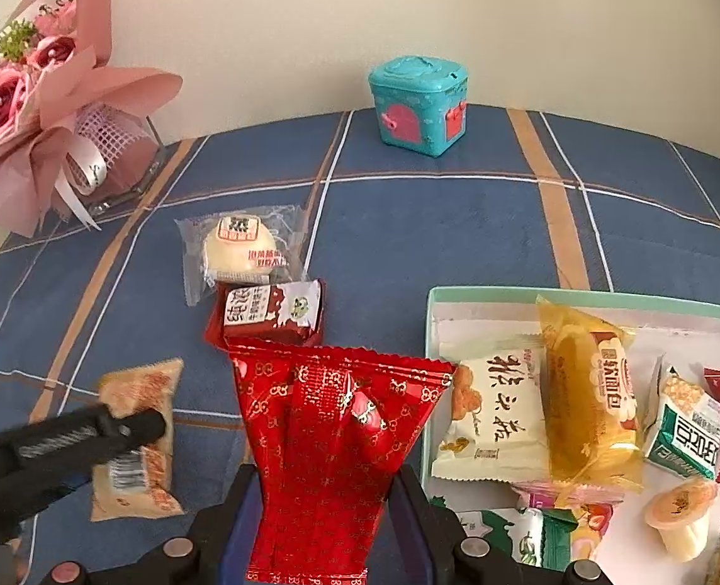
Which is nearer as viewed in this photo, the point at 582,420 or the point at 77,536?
the point at 582,420

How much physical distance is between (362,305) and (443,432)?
10.5 centimetres

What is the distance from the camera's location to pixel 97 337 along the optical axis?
0.29 meters

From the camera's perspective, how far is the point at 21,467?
7.5 cm

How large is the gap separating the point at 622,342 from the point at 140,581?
0.22m

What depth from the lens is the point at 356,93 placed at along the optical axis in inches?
17.24

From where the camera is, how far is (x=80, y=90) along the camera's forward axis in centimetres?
25.1

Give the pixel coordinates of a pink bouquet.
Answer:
(43,111)

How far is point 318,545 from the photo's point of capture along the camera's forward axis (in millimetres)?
103

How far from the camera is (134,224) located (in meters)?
0.38

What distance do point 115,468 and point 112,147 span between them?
0.32 metres

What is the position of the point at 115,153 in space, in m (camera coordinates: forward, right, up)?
(0.318, -0.237, 0.155)

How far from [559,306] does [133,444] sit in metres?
0.23

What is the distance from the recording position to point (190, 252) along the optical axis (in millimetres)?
272

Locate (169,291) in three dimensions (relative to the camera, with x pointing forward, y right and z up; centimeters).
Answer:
(30.3, -16.1, 0.6)

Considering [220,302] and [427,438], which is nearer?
[427,438]

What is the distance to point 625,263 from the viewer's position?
10.19 inches

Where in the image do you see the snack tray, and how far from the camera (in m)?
(597, 300), 0.215 m

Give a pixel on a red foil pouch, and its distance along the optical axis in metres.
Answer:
(333, 451), 0.098 metres

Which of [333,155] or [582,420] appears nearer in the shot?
[582,420]
